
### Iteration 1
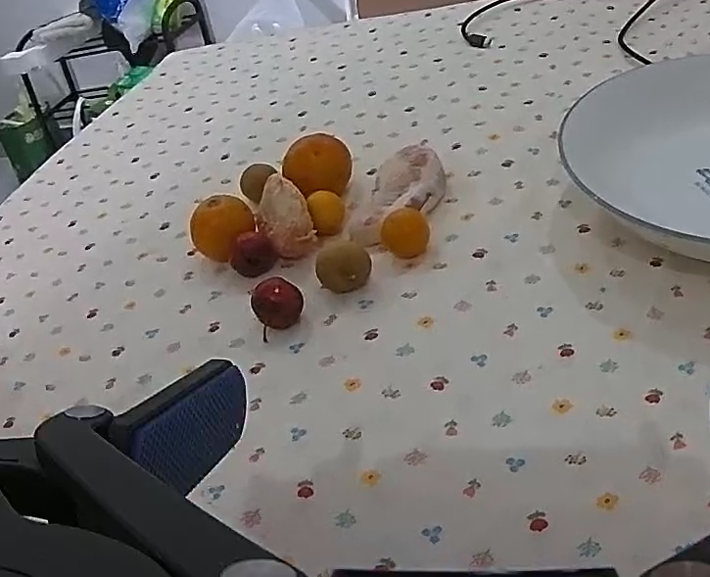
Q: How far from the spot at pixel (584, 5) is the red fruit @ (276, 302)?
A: About 45.8 cm.

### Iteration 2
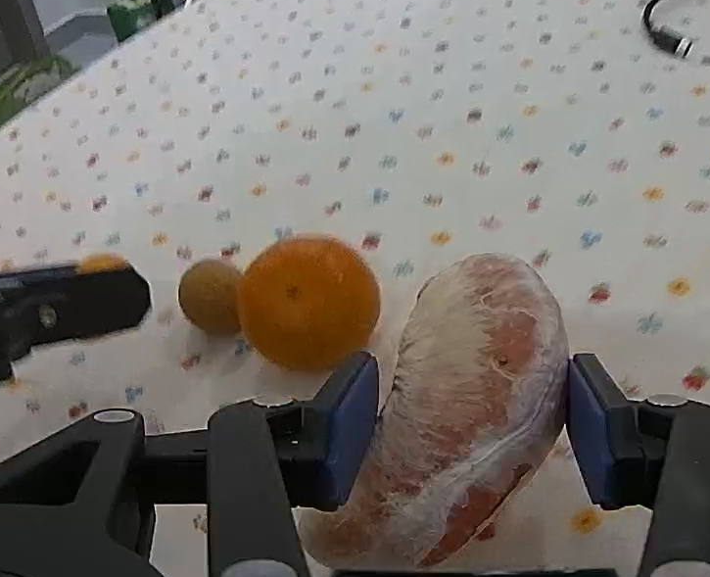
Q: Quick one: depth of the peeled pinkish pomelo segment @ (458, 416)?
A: About 11.9 cm.

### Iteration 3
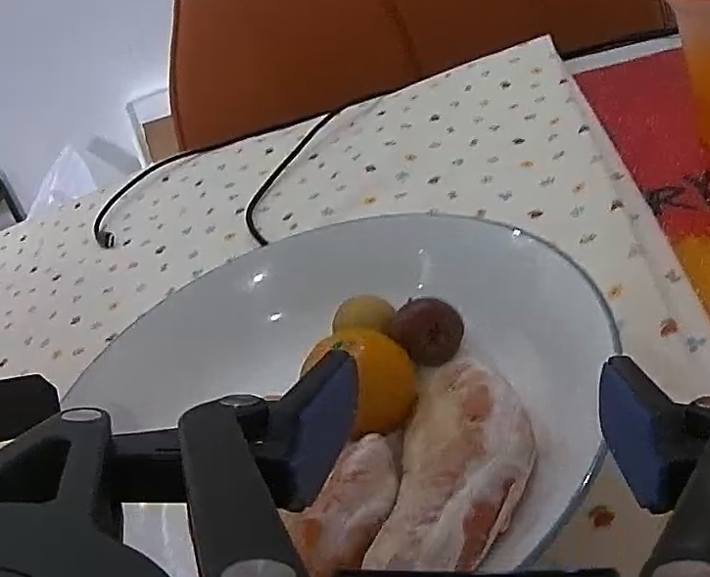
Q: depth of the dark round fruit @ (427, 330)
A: About 25.5 cm.
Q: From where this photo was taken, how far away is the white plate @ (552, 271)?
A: About 23.8 cm.

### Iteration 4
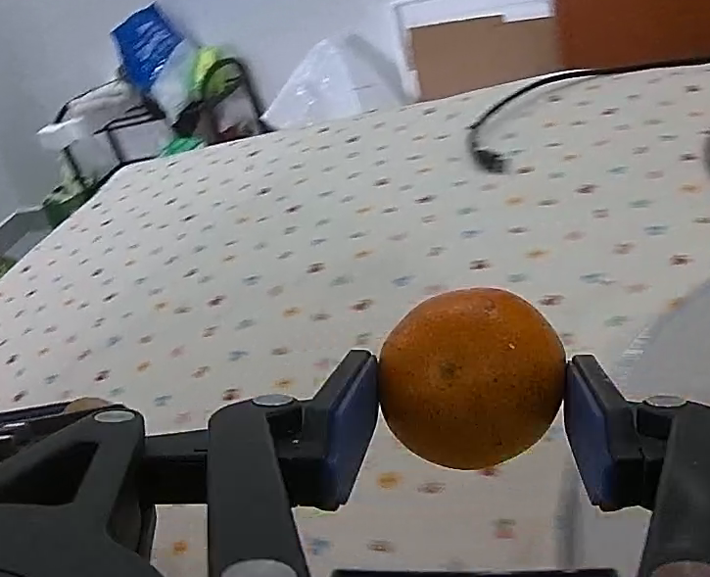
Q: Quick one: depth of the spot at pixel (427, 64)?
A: About 169.0 cm.
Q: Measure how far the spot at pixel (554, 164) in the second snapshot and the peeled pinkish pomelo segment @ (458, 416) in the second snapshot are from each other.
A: About 19.0 cm.

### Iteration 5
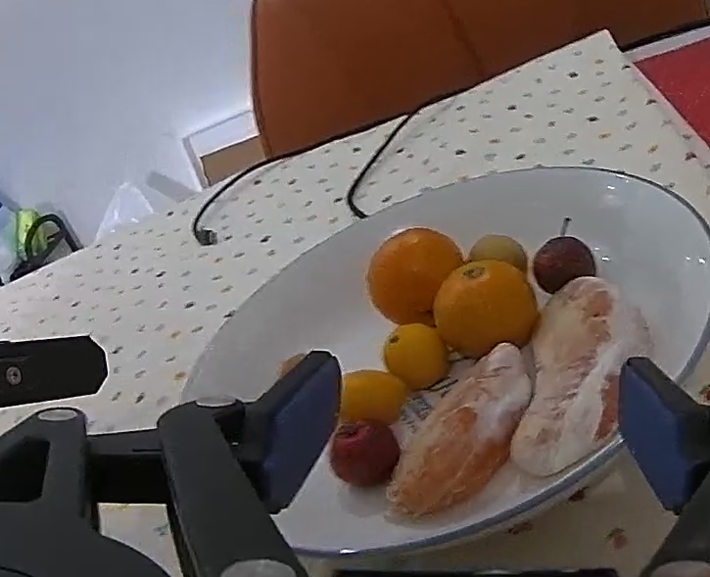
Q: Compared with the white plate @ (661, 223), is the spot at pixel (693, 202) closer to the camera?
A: No.
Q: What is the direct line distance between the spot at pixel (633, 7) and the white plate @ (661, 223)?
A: About 51.6 cm.
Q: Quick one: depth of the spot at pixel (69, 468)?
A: About 8.0 cm.
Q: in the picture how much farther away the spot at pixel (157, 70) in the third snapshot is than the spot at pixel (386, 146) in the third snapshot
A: About 129.7 cm.
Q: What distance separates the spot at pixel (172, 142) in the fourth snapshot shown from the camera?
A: About 182.1 cm.
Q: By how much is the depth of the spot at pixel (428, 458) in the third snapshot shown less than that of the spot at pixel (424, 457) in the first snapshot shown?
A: 7.3 cm.
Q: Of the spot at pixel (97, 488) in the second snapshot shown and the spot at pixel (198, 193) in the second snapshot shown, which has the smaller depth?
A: The spot at pixel (97, 488) in the second snapshot shown.
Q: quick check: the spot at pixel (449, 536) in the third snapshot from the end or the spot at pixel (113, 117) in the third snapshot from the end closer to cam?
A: The spot at pixel (449, 536) in the third snapshot from the end.
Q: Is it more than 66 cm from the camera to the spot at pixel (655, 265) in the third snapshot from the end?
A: No.
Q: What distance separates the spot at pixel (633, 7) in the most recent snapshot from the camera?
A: About 66.8 cm.
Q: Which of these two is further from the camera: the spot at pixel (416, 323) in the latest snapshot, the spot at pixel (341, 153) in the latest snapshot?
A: The spot at pixel (341, 153) in the latest snapshot.
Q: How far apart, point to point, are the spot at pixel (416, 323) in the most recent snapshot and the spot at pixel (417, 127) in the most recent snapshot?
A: About 30.0 cm.
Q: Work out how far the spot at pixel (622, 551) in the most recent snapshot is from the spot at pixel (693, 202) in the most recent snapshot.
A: About 18.1 cm.
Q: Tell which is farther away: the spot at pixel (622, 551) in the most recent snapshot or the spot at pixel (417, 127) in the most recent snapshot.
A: The spot at pixel (417, 127) in the most recent snapshot.
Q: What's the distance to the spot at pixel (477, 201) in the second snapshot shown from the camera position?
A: About 27.7 cm.
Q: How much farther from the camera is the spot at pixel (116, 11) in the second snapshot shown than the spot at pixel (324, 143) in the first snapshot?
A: 166.8 cm.
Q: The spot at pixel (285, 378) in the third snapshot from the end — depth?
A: About 29.2 cm.
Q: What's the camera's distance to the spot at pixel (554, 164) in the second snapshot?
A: About 28.4 cm.
